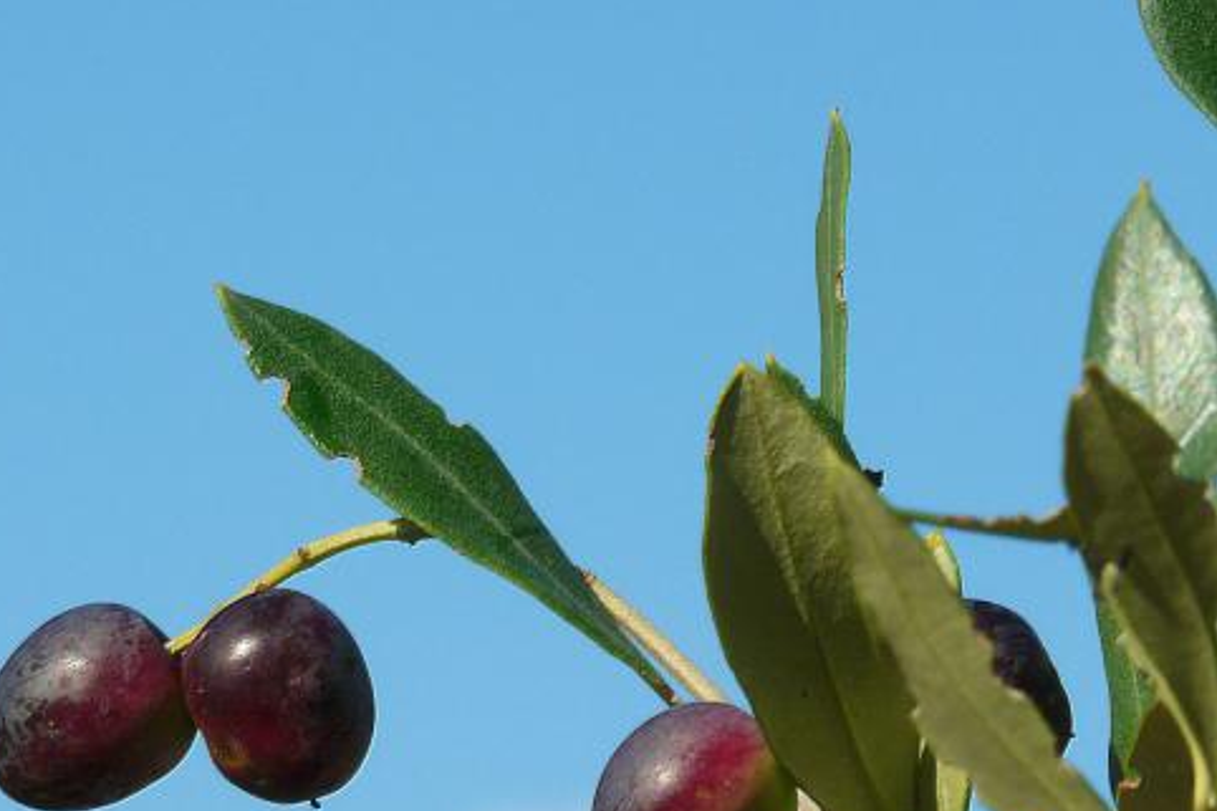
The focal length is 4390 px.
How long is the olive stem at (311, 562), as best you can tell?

2.5 cm

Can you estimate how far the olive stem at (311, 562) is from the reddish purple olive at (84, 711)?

3.1 cm

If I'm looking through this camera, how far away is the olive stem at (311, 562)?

39.5 cm

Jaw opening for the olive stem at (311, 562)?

0.2 cm

